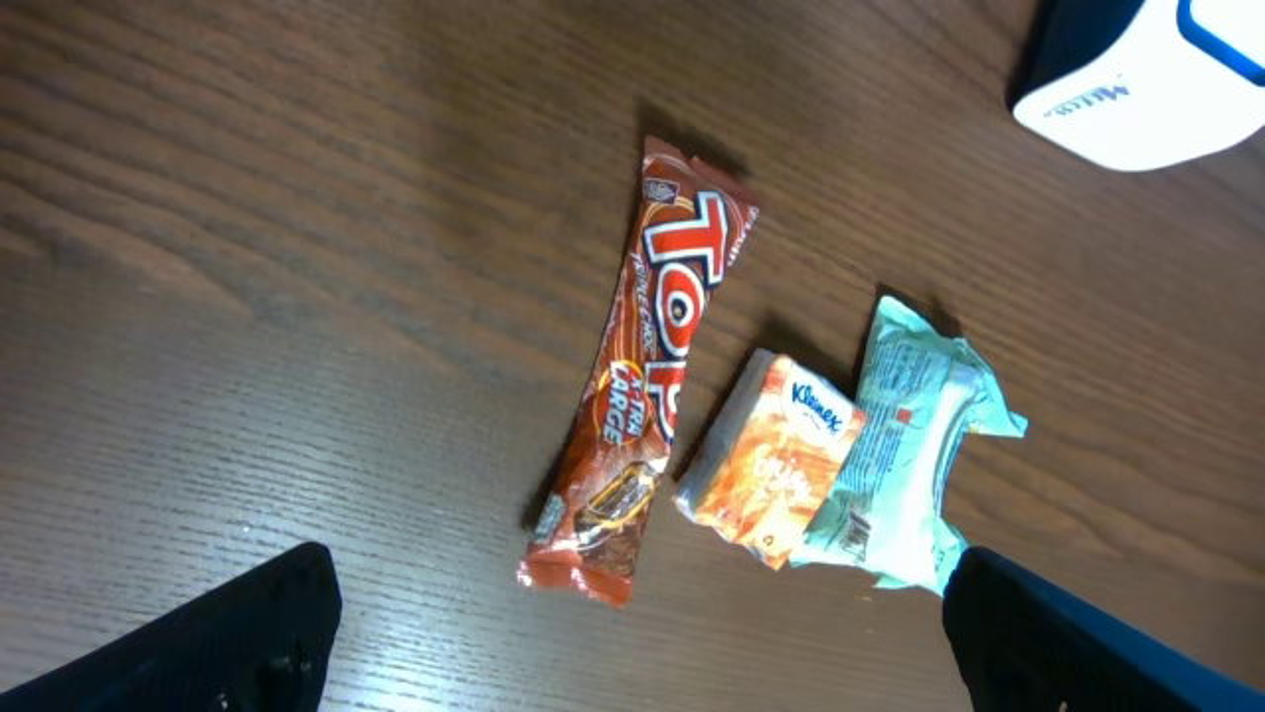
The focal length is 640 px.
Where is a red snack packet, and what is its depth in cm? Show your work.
Position in the image: (696, 216)
Edges: (577, 590), (705, 164)
Apparent size = √((705 − 577)² + (590 − 164)²) = 445 px
Real size ≈ 17.0 cm
Distance from the camera = focal length × real size ÷ apparent size = 640 × 17.0 ÷ 445 = 24.4 cm
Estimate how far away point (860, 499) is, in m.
0.26
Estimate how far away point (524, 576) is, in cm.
24.8
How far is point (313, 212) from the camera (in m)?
0.22
